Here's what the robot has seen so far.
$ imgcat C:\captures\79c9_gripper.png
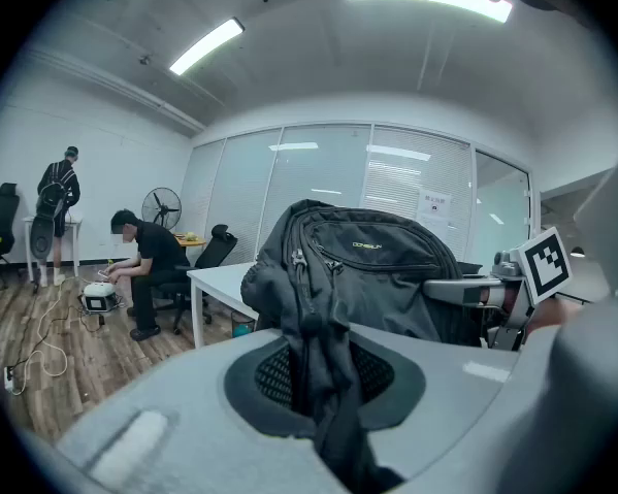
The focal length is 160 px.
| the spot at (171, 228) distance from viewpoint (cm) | 220 |
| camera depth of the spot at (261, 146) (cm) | 179 |
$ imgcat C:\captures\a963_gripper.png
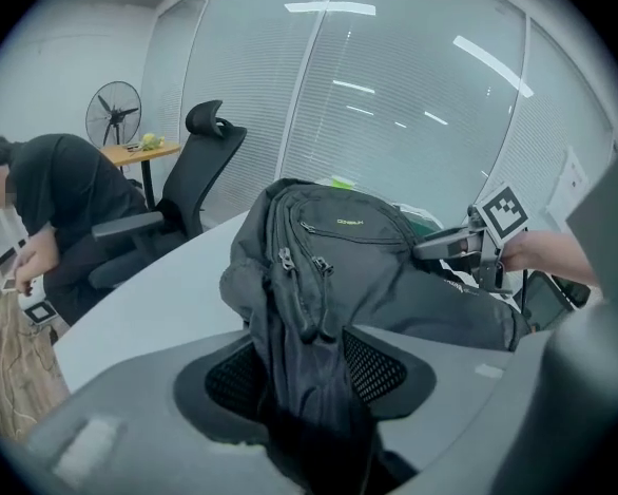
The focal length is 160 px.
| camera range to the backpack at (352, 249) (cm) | 17 |
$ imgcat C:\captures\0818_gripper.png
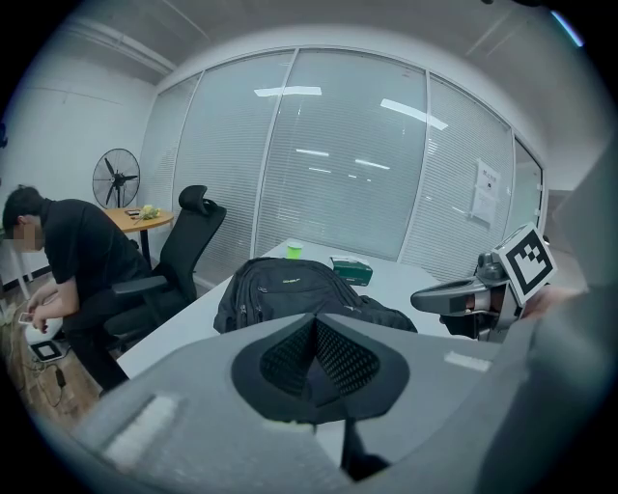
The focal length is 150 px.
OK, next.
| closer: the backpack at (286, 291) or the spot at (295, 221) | backpack at (286, 291) |
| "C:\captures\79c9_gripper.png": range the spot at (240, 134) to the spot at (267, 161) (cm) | 79 |
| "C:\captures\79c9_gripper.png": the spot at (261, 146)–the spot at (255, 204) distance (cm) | 81 |
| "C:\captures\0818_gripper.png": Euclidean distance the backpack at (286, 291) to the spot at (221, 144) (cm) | 128 |
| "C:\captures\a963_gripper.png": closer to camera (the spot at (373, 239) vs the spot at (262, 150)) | spot at (373, 239) |
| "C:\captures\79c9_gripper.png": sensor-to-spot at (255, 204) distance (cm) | 181 |
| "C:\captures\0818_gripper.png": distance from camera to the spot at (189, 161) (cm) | 100 |
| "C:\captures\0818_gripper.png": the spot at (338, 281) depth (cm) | 42 |
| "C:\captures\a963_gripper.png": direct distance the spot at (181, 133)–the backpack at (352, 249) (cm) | 167 |
